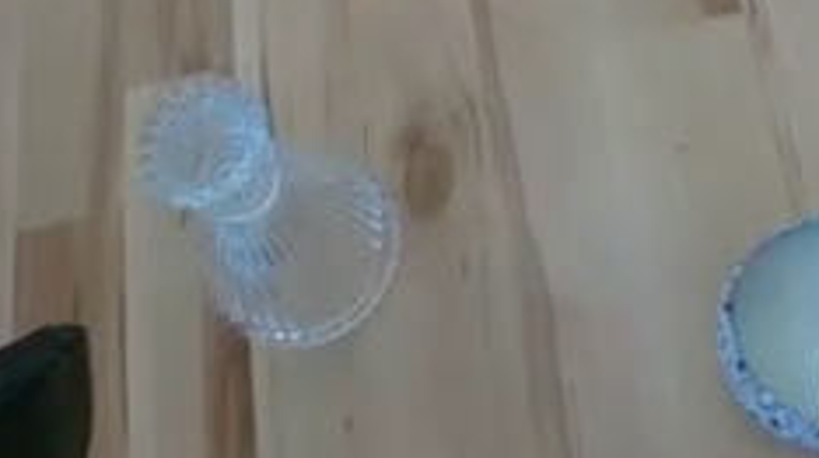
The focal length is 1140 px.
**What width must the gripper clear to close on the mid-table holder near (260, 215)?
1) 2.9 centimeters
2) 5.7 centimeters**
2

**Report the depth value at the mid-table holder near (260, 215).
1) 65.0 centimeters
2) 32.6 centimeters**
2

